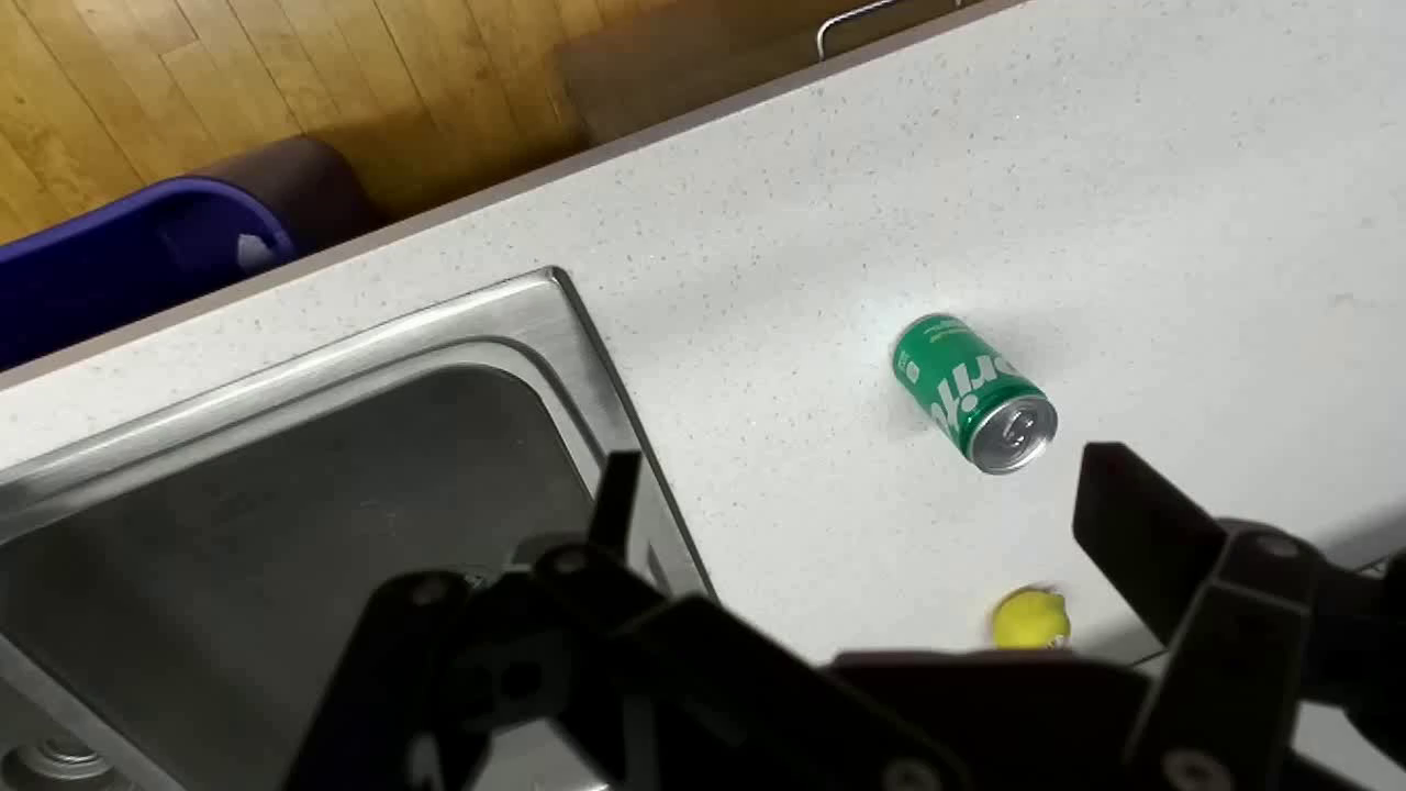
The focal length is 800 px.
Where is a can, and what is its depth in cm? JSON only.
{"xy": [993, 413], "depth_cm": 44.0}
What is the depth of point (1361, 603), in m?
0.108
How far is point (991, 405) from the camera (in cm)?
44.2
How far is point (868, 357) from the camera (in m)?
0.531
